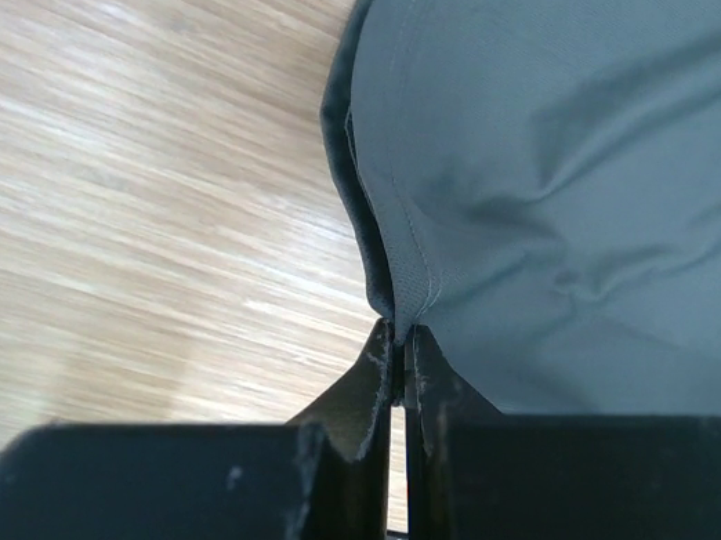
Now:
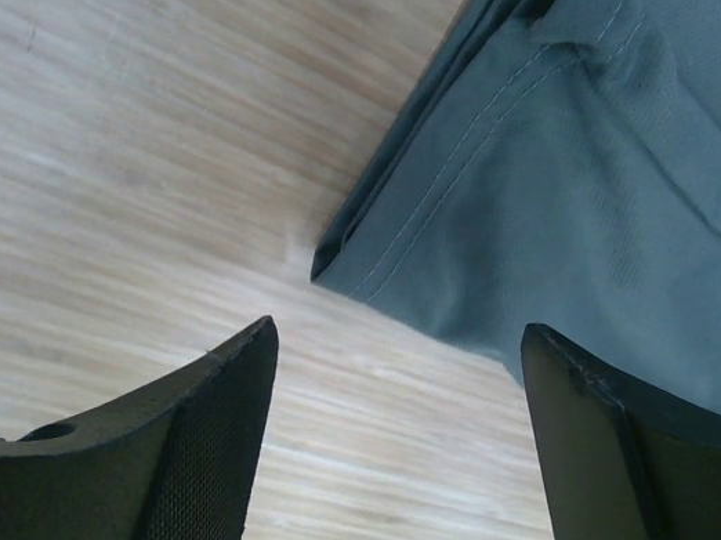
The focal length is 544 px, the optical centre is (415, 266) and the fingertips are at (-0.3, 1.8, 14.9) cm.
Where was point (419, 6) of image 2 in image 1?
out of view
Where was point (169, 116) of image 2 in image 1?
out of view
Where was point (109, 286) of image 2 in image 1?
[160, 119]
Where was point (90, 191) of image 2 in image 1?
[146, 37]
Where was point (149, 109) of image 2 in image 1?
out of view
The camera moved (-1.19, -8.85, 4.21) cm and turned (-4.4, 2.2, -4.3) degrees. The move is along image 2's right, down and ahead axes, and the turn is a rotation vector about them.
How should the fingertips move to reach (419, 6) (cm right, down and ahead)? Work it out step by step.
Match in image 1: out of view, so can't triangulate
Depth by eye ≈ 14.0 cm
Right of the camera = (x − centre x) × depth ÷ focal length = (419 − 415) × 14.0 ÷ 544 = 0.1 cm
Down from the camera = (y − centre y) × depth ÷ focal length = (6 − 266) × 14.0 ÷ 544 = -6.7 cm
Offset = (right, down, depth) − fingertips = (0.1, -6.7, 14.0) − (-0.3, 1.8, 14.9) = (0.4, -8.5, -0.9) cm
Between the fingers? no
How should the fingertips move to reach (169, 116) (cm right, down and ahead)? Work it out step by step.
Match in image 1: out of view, so can't triangulate
Depth by eye ≈ 14.2 cm
Right of the camera = (x − centre x) × depth ÷ focal length = (169 − 415) × 14.2 ÷ 544 = -6.4 cm
Down from the camera = (y − centre y) × depth ÷ focal length = (116 − 266) × 14.2 ÷ 544 = -3.9 cm
Offset = (right, down, depth) − fingertips = (-6.4, -3.9, 14.2) − (-0.3, 1.8, 14.9) = (-6.1, -5.7, -0.7) cm
Between the fingers? no
